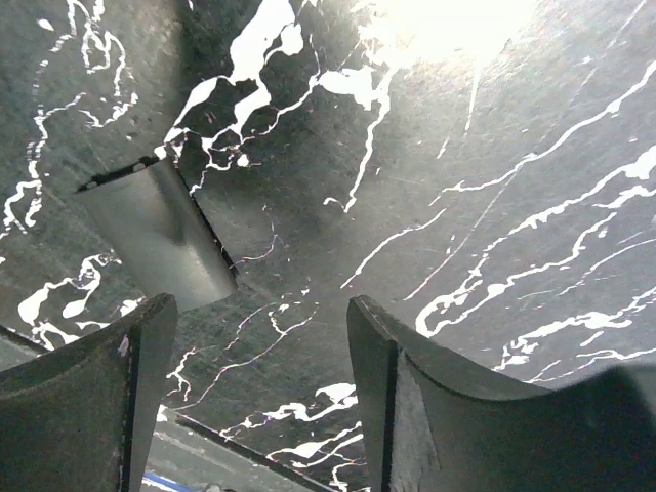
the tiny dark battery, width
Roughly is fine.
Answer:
Roughly 4 cm.
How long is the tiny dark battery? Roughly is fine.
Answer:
Roughly 6 cm.
